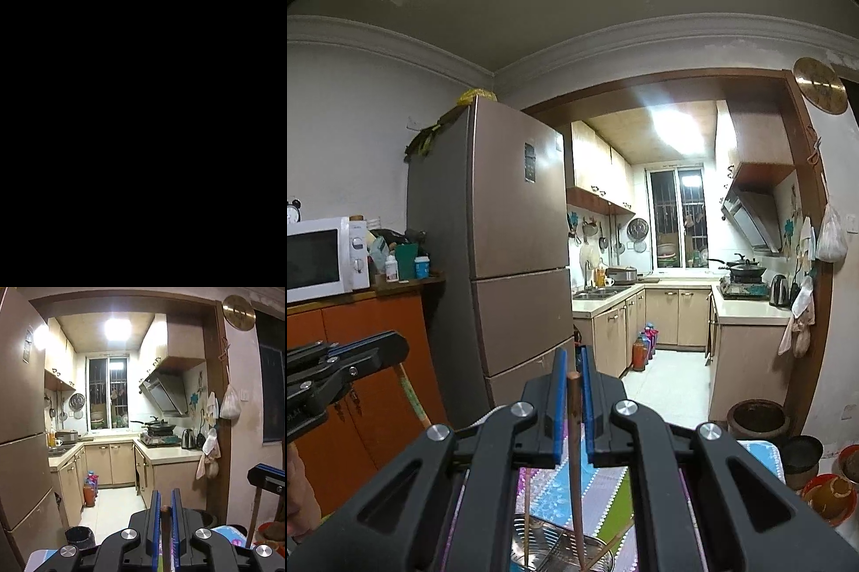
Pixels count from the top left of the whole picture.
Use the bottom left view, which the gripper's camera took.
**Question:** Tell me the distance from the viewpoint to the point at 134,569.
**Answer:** 0.06 m

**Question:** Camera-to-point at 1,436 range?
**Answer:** 0.66 m

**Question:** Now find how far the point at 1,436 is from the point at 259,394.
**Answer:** 1.78 m

